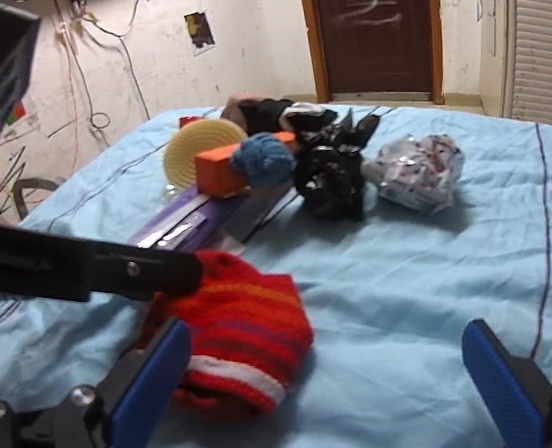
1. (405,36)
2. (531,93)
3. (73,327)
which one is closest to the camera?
(73,327)

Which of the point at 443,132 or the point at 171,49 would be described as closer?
the point at 443,132

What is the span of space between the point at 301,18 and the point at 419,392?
2.51 m

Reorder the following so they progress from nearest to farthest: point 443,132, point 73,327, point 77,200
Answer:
point 73,327, point 443,132, point 77,200

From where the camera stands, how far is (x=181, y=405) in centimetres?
11.4

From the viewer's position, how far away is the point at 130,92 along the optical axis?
1236mm

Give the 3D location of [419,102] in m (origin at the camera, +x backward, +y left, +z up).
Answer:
(-2.208, -0.978, 0.864)

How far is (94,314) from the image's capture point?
0.611ft

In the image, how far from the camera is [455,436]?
92 millimetres

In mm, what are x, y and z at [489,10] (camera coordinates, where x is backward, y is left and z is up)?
(-1389, -1105, 1189)

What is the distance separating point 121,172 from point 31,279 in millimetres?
283

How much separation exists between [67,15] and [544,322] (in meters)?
1.34

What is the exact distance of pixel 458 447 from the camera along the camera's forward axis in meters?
0.09

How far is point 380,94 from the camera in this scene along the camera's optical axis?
2.32 m

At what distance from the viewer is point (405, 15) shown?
1.90 m

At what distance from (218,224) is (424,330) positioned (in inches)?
5.16

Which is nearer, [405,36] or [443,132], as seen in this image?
[443,132]

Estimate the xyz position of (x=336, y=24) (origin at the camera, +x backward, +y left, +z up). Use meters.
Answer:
(-2.121, -0.370, 1.378)

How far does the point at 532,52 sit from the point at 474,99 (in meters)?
0.81

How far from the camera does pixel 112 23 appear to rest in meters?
1.07

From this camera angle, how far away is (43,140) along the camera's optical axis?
0.90 m

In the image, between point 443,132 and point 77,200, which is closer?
point 443,132

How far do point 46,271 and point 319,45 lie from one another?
2497 mm
